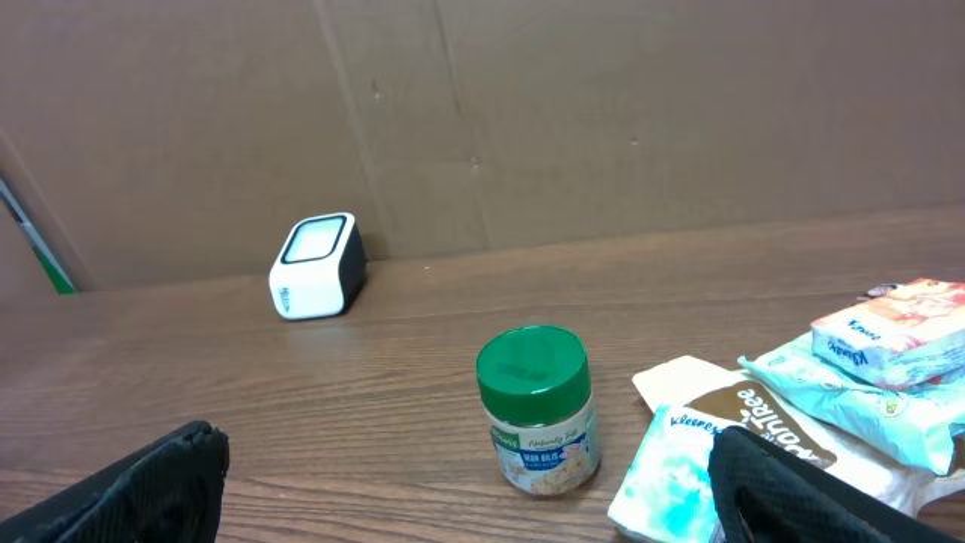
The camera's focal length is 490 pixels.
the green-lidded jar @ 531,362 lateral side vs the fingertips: right
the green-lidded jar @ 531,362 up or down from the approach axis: down
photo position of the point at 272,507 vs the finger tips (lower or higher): lower
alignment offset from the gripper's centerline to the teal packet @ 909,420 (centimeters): 19.3 right; 8.0 down
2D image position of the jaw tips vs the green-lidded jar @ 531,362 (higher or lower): lower
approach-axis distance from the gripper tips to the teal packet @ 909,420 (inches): 3.9
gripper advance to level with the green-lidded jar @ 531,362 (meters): 0.162
